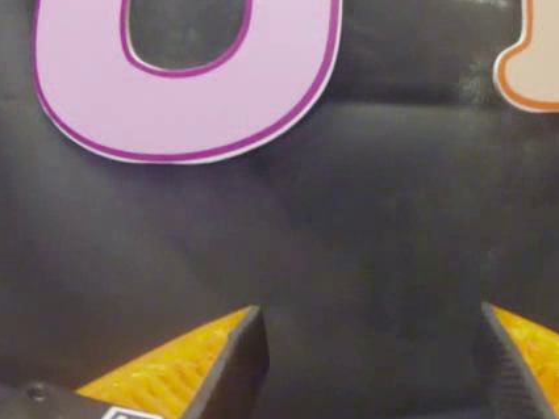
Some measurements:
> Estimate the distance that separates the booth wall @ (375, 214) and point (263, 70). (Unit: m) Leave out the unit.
0.143
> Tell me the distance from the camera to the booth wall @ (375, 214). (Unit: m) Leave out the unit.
0.306
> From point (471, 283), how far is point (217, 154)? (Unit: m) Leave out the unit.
0.224
